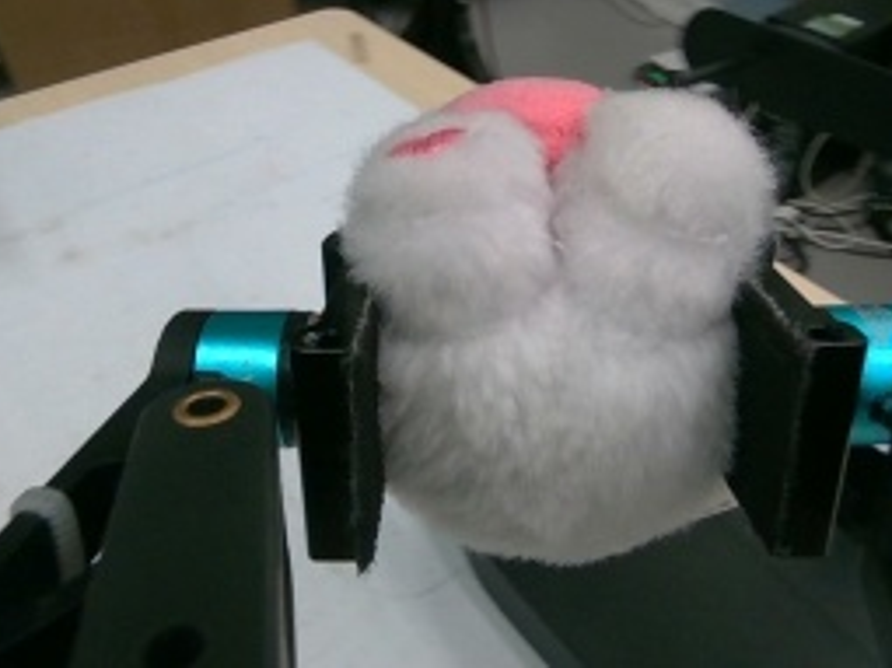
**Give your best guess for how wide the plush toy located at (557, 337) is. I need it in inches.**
1.7 inches

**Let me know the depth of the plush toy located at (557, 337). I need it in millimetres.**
84 millimetres

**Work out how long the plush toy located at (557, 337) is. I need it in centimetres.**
6.3 centimetres

